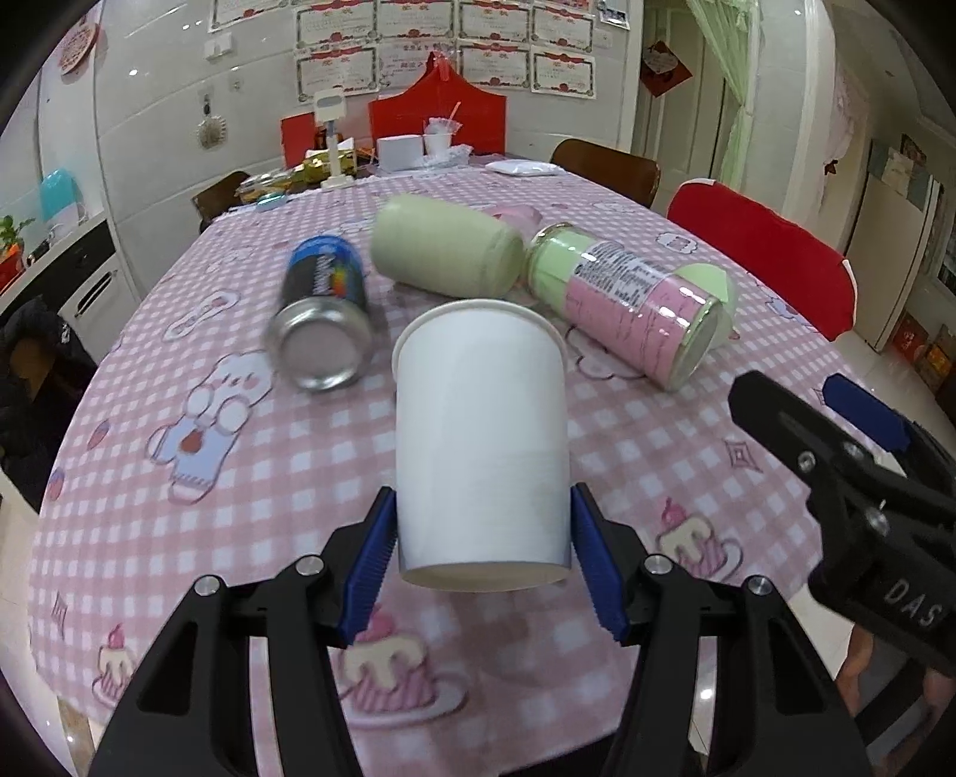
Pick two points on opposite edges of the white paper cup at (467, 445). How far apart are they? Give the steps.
Actual size ≈ 5.5 cm
Edge pixels: (395, 448), (567, 443)
Apparent size = √((567 − 395)² + (448 − 443)²) = 172 px
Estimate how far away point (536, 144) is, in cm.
116.5
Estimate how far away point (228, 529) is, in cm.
14.5
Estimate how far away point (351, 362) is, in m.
0.20
